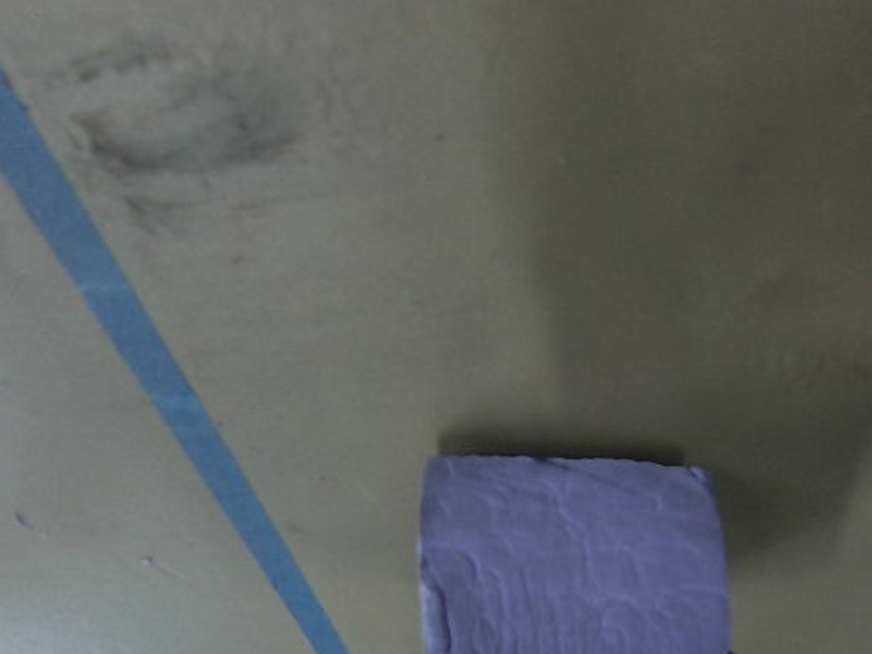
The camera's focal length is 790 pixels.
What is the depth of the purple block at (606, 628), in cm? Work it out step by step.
Real size ≈ 5.4 cm
Endpoints: (424, 628), (727, 628)
Size in the image = 727 - 424 = 303 px
Depth = focal length · real size / size in the image = 790 · 5.4 / 303 = 14.1 cm
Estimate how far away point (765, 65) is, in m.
0.11
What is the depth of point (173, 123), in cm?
11.8
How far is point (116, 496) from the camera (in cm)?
18.7
